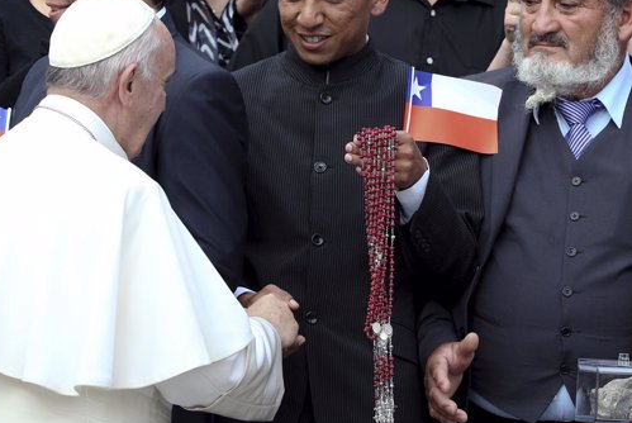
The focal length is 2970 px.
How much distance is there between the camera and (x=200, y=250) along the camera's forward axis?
7.66m

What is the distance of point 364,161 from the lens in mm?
8417

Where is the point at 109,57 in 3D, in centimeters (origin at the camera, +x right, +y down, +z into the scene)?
(-52, -39, 754)

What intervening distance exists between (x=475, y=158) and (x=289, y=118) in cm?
60

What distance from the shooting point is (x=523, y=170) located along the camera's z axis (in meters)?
9.21

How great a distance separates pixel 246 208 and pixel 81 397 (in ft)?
5.42

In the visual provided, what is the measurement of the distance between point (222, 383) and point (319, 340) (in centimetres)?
158

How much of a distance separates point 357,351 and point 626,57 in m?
1.31

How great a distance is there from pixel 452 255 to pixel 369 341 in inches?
19.2

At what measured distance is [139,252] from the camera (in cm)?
734

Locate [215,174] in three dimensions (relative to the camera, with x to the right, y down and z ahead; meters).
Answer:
(-0.29, -0.11, 8.55)

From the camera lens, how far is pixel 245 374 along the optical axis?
7620 mm

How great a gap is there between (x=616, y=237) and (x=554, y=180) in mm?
312

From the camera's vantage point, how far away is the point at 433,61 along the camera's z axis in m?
11.8

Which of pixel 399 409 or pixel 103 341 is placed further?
pixel 399 409

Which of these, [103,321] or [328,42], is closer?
[103,321]

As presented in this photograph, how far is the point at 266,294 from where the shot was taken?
8.58 meters

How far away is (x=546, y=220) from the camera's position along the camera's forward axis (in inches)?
356

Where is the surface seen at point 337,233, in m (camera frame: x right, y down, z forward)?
(0.07, 0.07, 9.11)

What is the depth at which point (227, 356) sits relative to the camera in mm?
7497

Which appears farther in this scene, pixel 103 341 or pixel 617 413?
pixel 617 413
